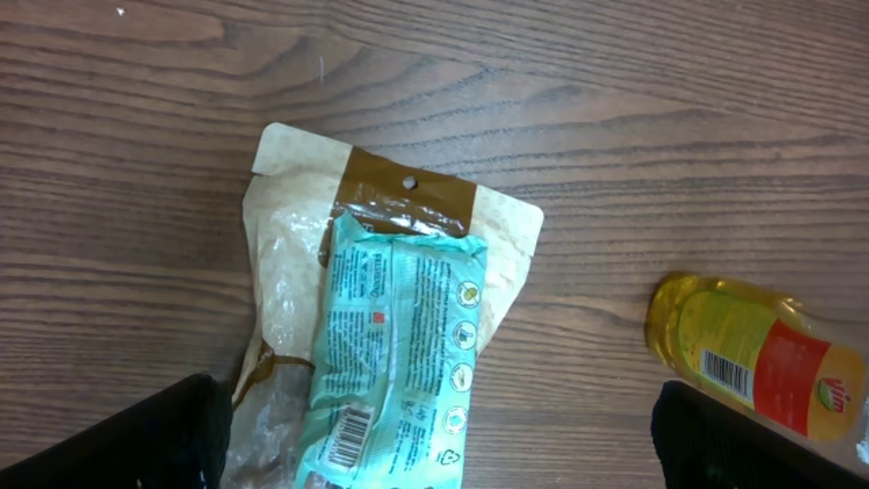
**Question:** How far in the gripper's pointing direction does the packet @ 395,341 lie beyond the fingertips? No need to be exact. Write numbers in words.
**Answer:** Ninety-one millimetres.

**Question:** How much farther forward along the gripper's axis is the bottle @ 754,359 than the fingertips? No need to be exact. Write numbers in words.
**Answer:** Ninety-seven millimetres.

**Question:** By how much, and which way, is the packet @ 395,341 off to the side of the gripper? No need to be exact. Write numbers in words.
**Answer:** Seventeen millimetres left.

